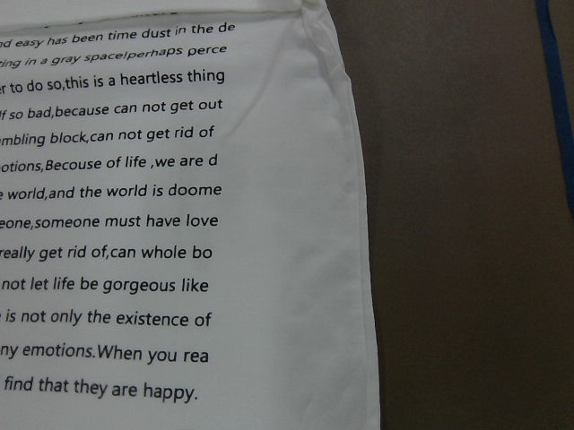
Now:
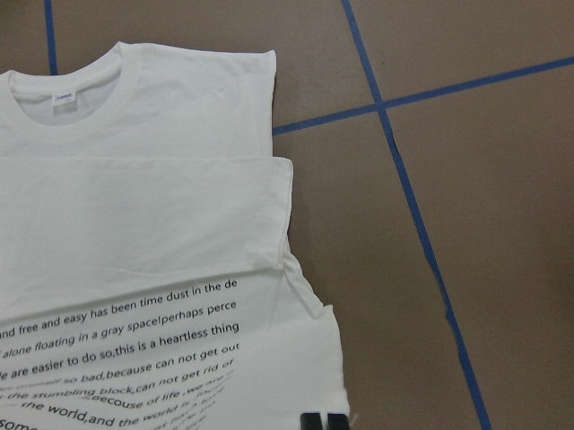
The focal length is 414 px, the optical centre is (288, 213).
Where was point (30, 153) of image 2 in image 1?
out of view
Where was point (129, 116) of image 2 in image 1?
out of view
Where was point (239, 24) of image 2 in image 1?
out of view
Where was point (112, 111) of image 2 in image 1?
out of view
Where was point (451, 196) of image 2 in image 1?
out of view
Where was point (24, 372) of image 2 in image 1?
out of view
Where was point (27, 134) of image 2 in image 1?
out of view
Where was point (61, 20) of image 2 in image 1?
out of view
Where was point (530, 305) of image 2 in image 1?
out of view
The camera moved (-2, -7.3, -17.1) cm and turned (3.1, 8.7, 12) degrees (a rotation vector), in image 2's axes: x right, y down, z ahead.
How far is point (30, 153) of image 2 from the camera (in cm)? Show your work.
In image 1: out of view, so can't triangulate
Estimated depth ≈ 51.0 cm
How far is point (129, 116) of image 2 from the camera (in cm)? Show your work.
In image 1: out of view, so can't triangulate
Estimated depth ≈ 52.0 cm
